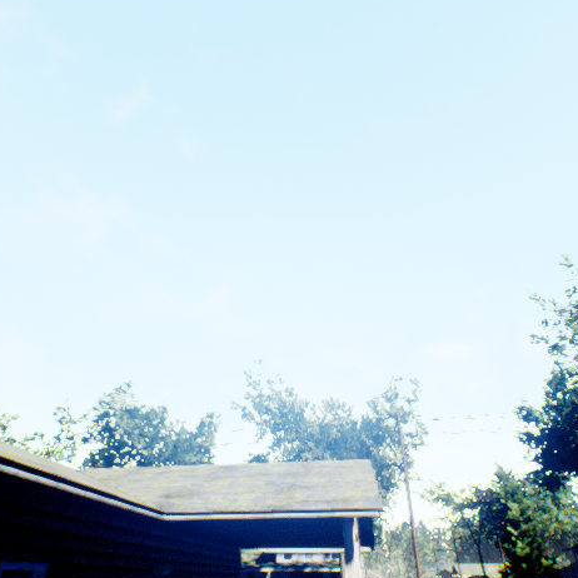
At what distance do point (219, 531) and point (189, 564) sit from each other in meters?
1.81

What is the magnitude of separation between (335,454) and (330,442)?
3352cm

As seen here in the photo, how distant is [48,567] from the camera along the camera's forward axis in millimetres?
6339

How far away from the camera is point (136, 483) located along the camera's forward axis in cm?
1101

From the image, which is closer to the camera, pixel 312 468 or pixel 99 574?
pixel 99 574

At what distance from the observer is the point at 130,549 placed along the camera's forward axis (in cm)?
858

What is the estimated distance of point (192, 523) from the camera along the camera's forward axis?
9358 millimetres

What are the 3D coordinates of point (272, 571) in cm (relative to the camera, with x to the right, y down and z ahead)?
(-198, 3411, 4462)

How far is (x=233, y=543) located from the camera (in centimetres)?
1434

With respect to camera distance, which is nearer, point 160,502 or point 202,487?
point 160,502

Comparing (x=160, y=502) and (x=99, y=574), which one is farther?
(x=160, y=502)

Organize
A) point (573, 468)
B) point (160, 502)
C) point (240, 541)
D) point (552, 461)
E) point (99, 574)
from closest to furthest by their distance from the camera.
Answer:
point (99, 574) → point (160, 502) → point (240, 541) → point (573, 468) → point (552, 461)

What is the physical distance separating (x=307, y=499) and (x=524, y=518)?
65858 millimetres

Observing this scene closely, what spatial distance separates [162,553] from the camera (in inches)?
388

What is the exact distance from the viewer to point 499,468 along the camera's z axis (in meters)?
59.5

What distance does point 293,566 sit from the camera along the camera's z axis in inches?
1624

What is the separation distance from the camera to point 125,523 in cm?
854

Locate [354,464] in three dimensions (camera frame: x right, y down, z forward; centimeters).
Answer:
(209, 571, 1209)

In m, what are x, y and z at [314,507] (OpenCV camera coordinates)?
(0.51, 4.36, 7.42)

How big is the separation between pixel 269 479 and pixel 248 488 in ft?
3.63

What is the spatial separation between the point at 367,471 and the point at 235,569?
342 inches

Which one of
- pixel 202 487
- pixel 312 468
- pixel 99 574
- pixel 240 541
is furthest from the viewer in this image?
pixel 240 541

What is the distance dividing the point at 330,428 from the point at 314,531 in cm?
2748
